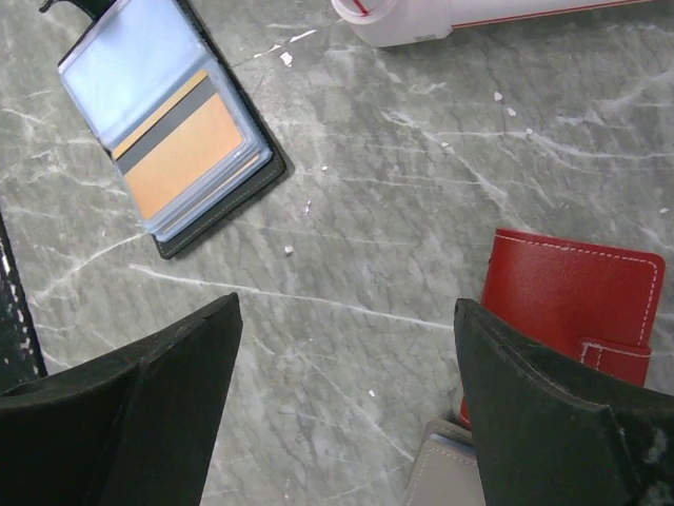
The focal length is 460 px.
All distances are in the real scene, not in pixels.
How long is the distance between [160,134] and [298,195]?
0.094 m

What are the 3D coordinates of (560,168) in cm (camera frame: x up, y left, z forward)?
(4.3, -11.3, 22.4)

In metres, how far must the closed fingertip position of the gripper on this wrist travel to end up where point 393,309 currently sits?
0.117

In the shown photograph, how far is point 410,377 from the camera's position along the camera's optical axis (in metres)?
0.262

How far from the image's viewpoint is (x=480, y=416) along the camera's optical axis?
112 millimetres

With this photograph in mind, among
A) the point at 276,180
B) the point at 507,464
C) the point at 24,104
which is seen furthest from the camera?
the point at 24,104

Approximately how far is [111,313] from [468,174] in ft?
0.857

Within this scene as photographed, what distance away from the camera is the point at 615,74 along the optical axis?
0.693 ft

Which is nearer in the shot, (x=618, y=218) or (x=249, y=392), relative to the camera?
(x=618, y=218)

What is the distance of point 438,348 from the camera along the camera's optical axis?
0.255 meters

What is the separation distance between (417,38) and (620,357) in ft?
0.583

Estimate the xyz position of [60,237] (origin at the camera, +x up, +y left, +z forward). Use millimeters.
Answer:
(11, 200, 340)

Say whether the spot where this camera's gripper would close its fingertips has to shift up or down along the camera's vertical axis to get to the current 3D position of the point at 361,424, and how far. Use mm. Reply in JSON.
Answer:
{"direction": "down", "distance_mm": 85}

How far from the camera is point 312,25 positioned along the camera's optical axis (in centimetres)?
25.9

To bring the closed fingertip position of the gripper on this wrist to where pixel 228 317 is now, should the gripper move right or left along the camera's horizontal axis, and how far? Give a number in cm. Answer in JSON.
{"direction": "left", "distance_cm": 3.5}

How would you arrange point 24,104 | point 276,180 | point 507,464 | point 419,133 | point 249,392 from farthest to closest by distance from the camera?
point 24,104, point 249,392, point 276,180, point 419,133, point 507,464

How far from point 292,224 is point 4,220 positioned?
238 millimetres

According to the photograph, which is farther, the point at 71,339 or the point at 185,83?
the point at 71,339

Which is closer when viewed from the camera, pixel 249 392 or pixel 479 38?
pixel 479 38

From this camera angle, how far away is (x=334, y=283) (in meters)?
0.271

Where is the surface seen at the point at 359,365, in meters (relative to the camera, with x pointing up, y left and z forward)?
(-0.067, -0.014, 0.272)

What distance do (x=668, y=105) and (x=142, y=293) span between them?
0.326 meters

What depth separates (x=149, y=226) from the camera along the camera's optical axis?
29.0cm

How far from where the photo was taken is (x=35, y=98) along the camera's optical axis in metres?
0.334

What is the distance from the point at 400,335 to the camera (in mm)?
261

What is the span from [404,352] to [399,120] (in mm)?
130

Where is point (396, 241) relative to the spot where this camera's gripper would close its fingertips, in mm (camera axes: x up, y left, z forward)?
(24, -31, 107)
